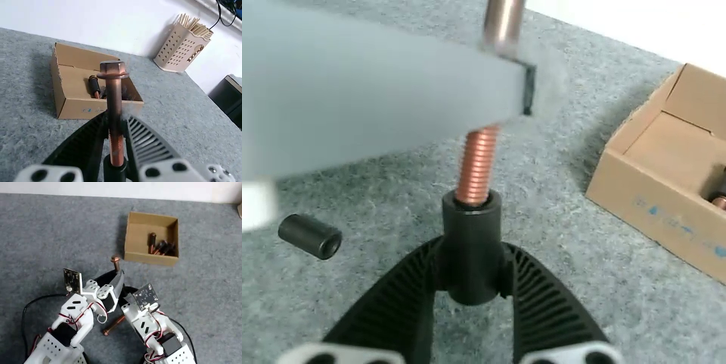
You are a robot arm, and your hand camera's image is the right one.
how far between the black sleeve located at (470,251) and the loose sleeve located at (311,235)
15.0 cm
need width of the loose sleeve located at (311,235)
2.0 cm
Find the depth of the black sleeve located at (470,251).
9.5 cm
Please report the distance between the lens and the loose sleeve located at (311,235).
20.4 cm
